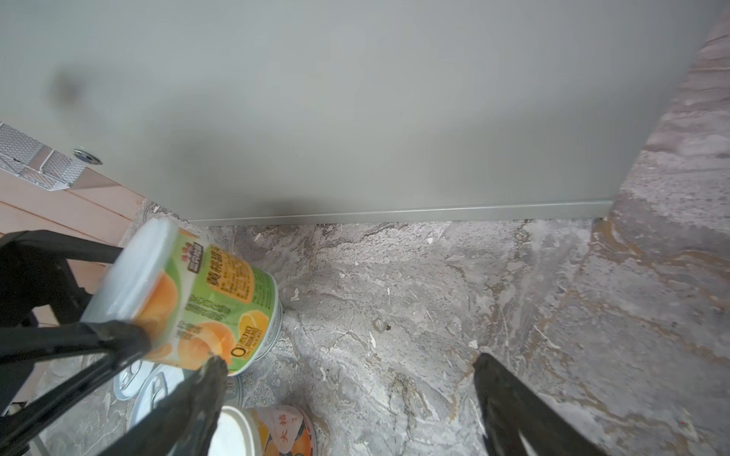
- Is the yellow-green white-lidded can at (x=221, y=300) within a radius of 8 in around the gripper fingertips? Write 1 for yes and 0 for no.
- 1
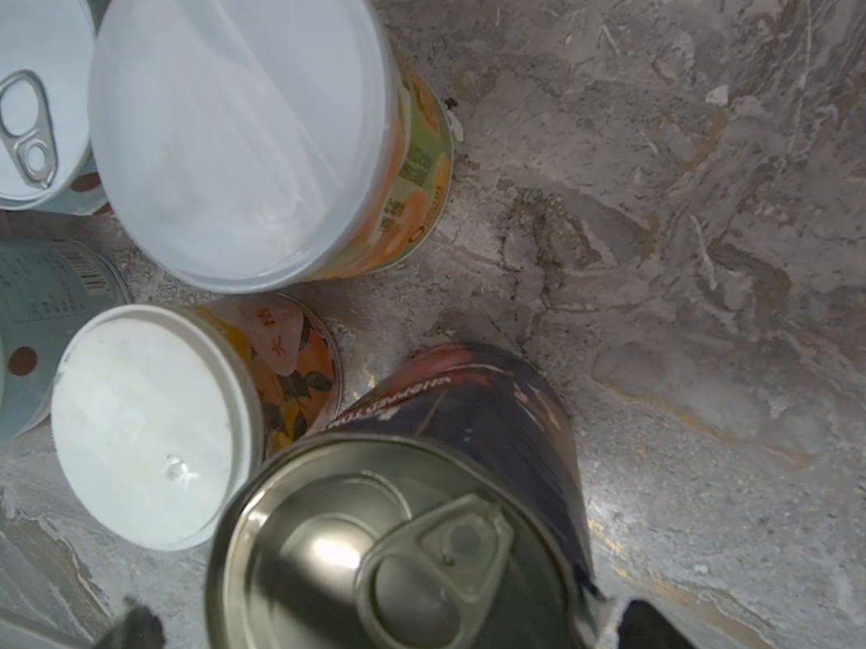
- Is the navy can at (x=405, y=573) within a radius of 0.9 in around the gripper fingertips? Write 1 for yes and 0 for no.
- 1
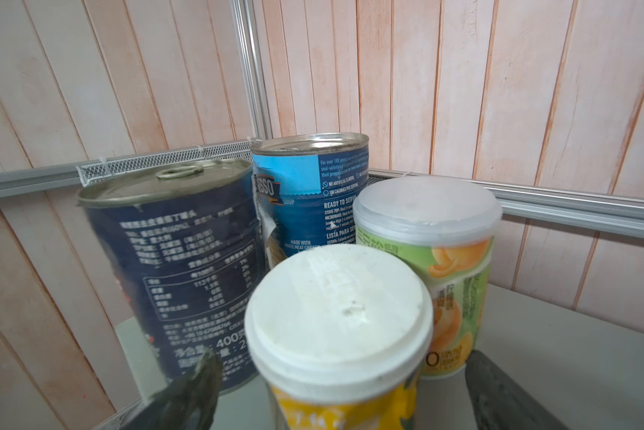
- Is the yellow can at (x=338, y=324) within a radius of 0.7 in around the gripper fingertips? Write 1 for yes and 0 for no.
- 0
